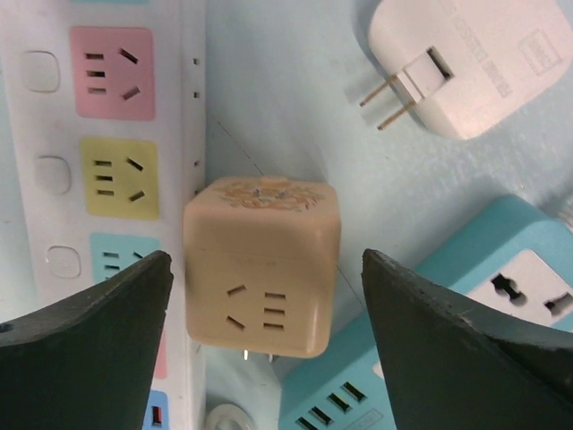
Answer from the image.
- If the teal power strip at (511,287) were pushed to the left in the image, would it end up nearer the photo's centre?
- yes
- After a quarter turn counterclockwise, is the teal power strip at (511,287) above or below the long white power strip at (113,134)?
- above
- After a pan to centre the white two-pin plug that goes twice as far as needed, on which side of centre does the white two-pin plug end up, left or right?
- left
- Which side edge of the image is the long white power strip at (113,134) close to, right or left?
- left
